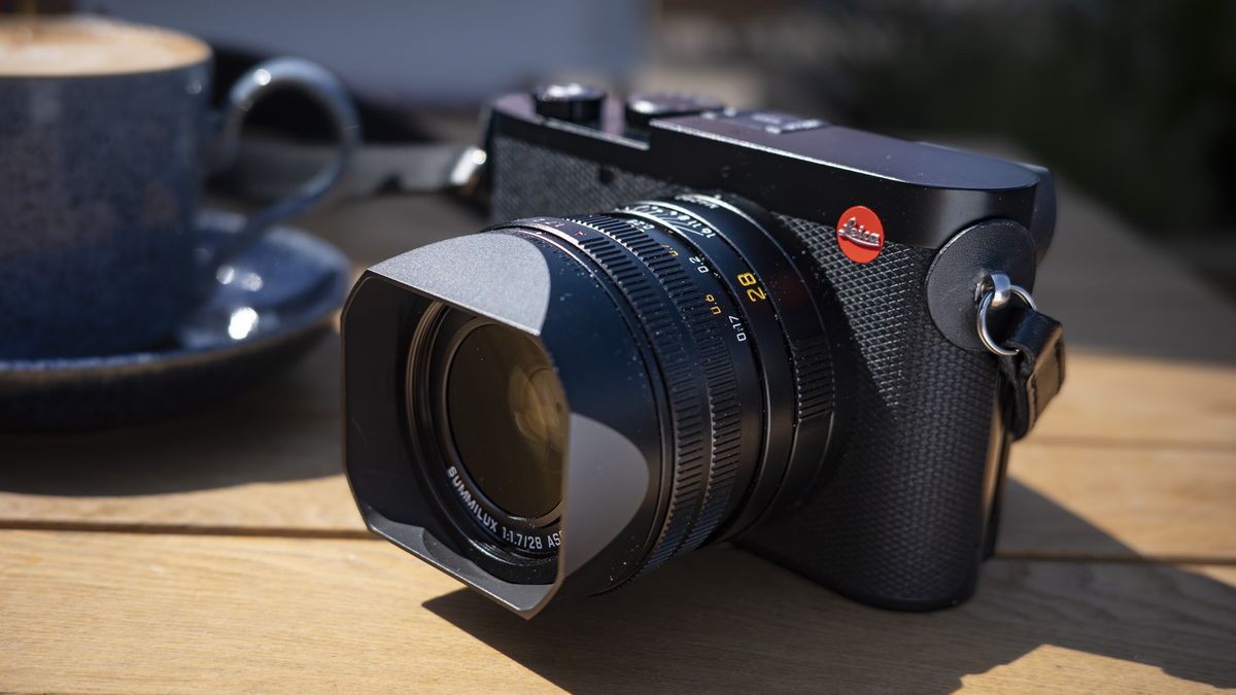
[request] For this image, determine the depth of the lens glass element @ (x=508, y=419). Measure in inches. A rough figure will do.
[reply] 14 inches.
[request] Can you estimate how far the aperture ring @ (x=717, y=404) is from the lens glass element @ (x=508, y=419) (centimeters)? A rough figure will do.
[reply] Looks like 4 centimeters.
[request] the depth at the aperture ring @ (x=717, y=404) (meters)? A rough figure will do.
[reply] The aperture ring @ (x=717, y=404) sits about 0.33 meters away.
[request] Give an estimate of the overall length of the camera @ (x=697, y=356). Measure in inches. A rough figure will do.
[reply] About 5 inches, I think.
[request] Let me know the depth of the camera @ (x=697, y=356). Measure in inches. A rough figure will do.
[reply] It's 13 inches away.
